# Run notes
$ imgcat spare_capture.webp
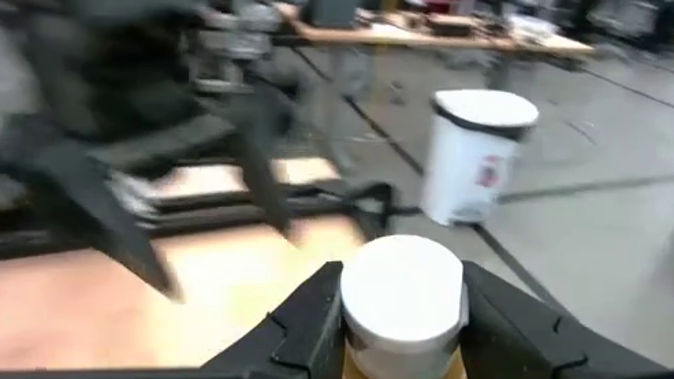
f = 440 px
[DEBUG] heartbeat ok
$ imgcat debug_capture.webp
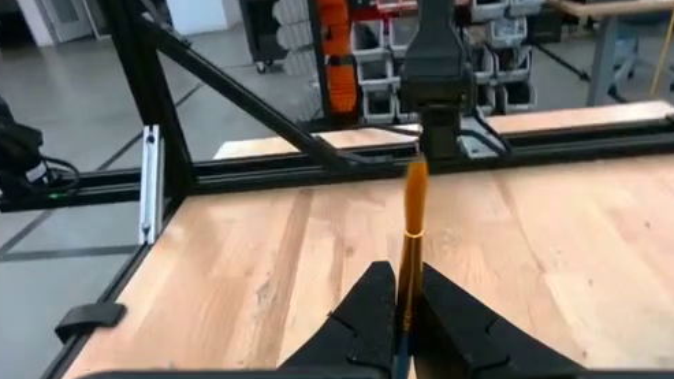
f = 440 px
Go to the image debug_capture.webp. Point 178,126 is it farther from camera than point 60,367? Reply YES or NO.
YES

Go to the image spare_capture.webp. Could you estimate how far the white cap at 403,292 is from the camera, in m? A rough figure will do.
About 0.09 m from the camera.

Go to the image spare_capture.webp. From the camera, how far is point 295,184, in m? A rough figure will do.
I'd say 0.72 m.

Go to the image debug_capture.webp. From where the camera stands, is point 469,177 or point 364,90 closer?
Should be point 469,177.

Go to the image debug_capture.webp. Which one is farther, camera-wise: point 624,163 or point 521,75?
Point 521,75.

